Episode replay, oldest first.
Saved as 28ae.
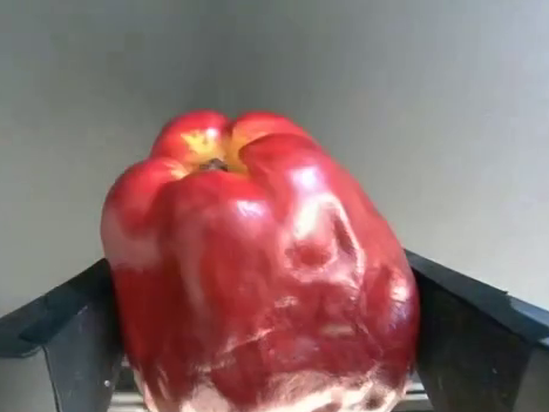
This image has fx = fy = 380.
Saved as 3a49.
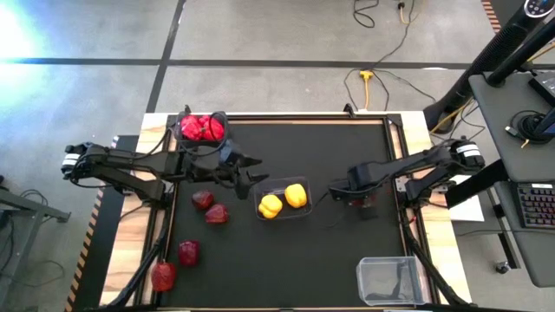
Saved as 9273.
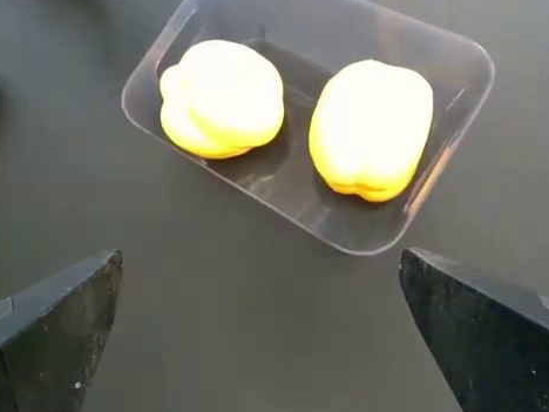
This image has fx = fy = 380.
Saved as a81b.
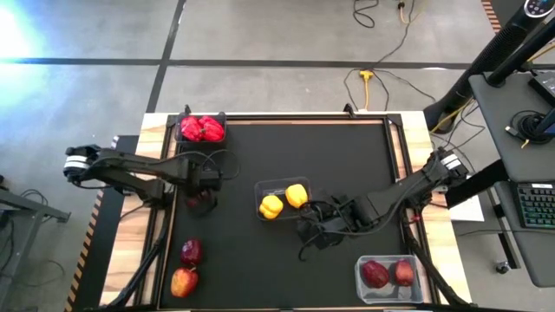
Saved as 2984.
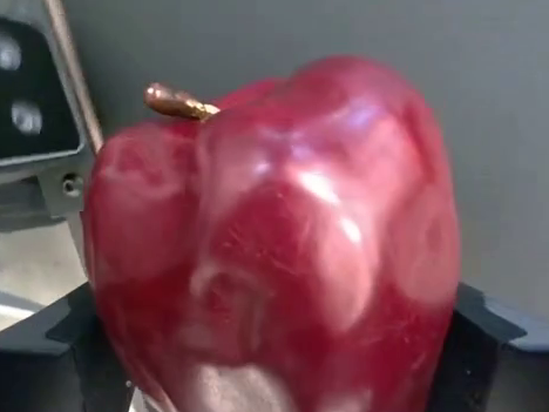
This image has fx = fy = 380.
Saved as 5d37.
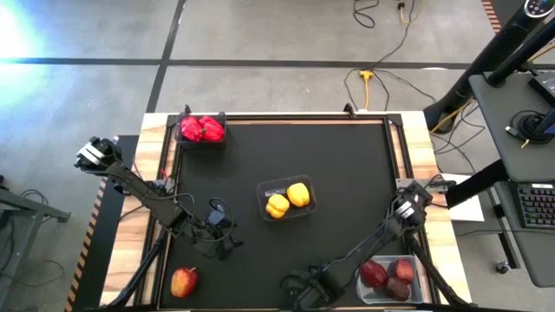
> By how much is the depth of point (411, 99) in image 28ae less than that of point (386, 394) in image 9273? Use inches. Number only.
3.9
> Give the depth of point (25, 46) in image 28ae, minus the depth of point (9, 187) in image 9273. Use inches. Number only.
-8.6
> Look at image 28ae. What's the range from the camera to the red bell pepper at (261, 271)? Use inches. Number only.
2.6
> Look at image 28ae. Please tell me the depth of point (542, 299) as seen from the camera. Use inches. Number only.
10.4
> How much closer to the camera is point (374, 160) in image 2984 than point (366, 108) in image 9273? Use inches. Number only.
6.6
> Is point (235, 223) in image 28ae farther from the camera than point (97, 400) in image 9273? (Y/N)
N
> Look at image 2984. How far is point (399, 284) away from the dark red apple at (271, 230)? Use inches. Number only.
0.9
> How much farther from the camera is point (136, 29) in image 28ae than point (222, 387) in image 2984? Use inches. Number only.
2.4
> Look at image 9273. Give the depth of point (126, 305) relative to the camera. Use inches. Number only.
11.7
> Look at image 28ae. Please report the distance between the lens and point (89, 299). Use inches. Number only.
2.8
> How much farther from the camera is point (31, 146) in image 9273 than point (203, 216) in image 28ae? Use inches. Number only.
11.1
